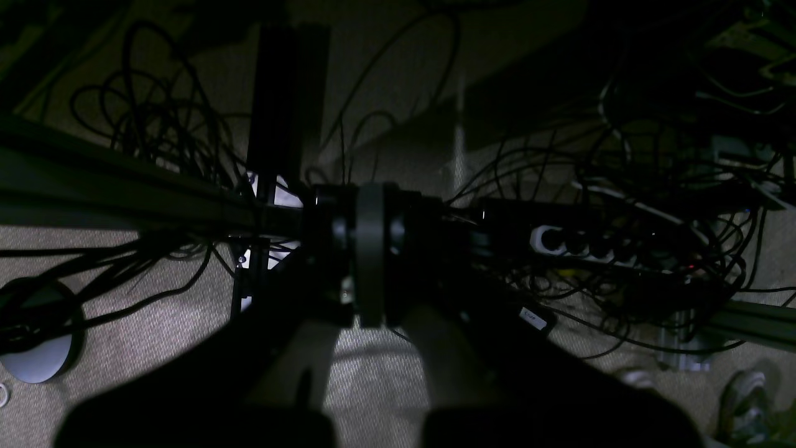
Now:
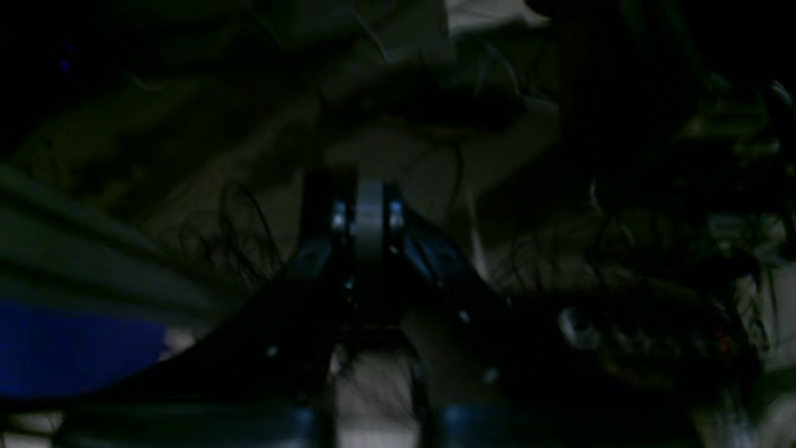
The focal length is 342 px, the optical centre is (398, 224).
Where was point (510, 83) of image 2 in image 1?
out of view
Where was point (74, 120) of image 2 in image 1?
out of view
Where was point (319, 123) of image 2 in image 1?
out of view
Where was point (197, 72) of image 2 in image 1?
out of view
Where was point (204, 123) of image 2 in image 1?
out of view
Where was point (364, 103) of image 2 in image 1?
out of view
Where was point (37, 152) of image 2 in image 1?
out of view
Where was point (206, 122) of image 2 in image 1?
out of view
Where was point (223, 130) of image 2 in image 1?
out of view
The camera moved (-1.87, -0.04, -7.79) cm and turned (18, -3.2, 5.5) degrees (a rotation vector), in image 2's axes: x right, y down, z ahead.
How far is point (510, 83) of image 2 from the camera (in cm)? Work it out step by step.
Match in image 1: out of view, so can't triangulate
Depth ≈ 75.6 cm
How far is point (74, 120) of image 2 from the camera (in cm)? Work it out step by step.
Match in image 1: out of view, so can't triangulate
Depth ≈ 78.8 cm
